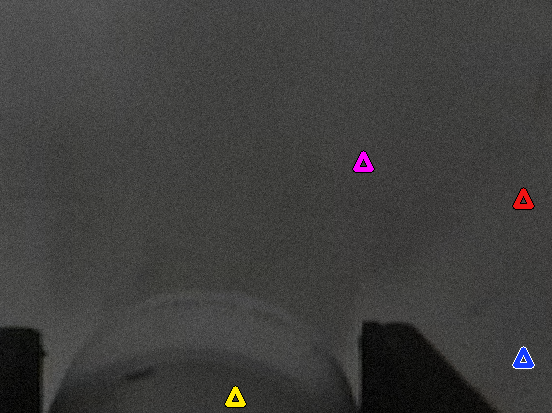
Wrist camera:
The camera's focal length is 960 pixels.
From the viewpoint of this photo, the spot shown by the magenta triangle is 5.2in away.
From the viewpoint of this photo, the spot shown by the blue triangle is 5.5in away.
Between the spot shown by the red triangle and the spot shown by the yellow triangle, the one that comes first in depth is the spot shown by the yellow triangle.
